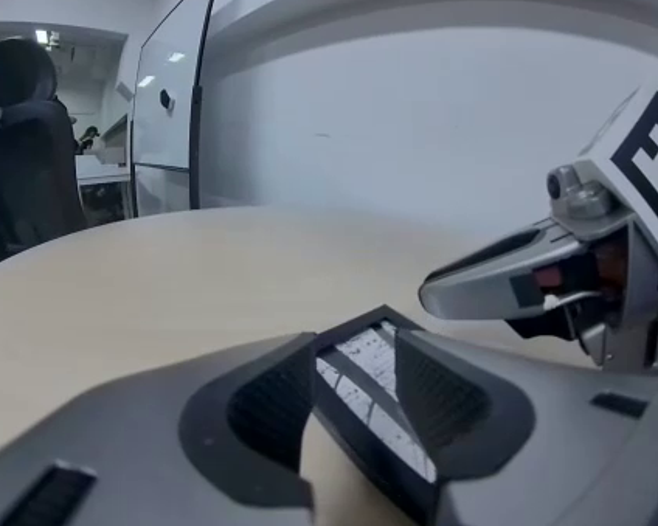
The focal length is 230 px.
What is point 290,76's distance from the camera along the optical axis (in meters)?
0.774

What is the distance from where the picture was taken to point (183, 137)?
0.811 meters

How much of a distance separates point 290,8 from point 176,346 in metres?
1.104

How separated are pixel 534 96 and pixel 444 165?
309mm

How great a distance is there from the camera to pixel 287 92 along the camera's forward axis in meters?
0.807

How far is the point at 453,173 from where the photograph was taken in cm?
55.8

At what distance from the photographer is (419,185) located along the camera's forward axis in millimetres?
630

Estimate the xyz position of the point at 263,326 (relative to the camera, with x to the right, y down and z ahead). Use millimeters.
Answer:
(-64, 63, 229)

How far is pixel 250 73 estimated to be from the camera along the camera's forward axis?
905mm

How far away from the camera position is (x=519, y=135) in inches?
16.61

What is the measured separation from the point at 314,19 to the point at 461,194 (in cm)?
88.8

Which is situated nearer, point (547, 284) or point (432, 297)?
point (547, 284)

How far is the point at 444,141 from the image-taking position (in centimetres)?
54.4

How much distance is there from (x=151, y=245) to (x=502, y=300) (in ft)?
1.643

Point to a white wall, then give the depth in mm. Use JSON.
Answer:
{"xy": [477, 120], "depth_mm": 471}

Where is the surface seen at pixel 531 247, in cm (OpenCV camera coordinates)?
(10.9, -0.4, 10.1)

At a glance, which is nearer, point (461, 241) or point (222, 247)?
point (222, 247)
